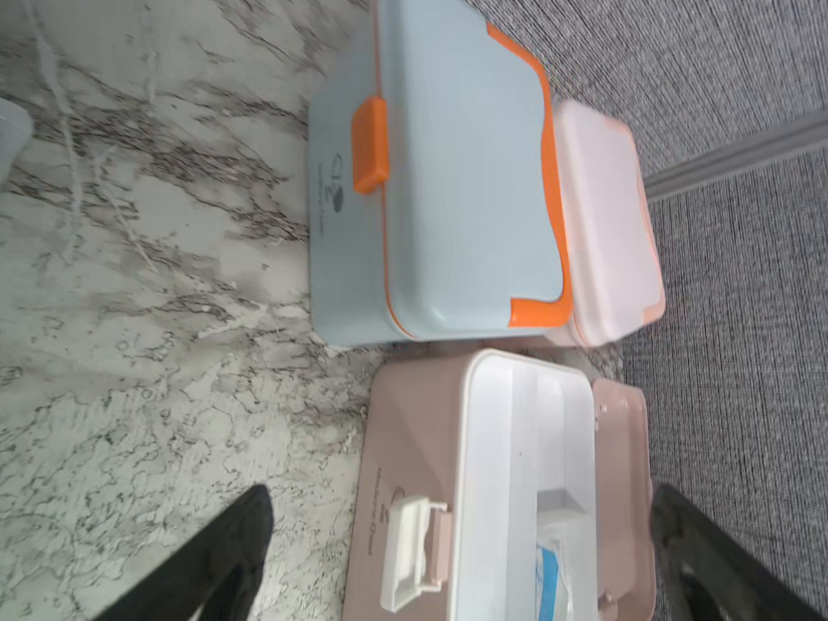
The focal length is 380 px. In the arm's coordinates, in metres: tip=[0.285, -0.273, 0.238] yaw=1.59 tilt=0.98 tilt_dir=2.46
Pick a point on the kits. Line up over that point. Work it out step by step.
Kits: at (414, 442)
Spot straight below the gripper: (220, 425)
Offset right in the image ≈ 0.101 m
Offset up in the image ≈ -0.012 m
Image right, in the arm's axes = (cos(yaw), sin(yaw)) = (cos(1.59), sin(1.59)) = (-0.019, 1.000)
Image up, in the arm's axes = (-sin(yaw), cos(yaw)) = (-1.000, -0.019)
Move = offset right × image right + offset up × image up = 0.101 × (-0.019, 1.000) + (-0.012) × (-1.000, -0.019) = (0.010, 0.101) m
New position = tip + move = (0.285, -0.273) + (0.010, 0.101) = (0.295, -0.172) m
Length of the move = √(0.010² + 0.101²) = 0.101 m
Lined up before moving (within 0.02 m)? 0.101 ≥ 0.02, so no
